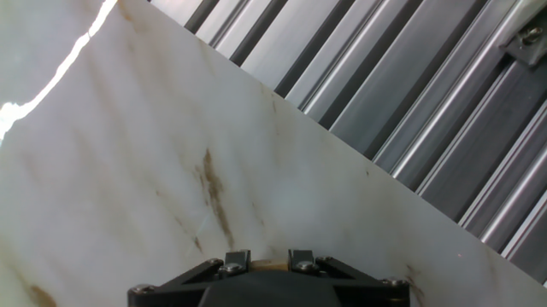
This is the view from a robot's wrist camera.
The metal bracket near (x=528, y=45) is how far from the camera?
About 27.6 cm
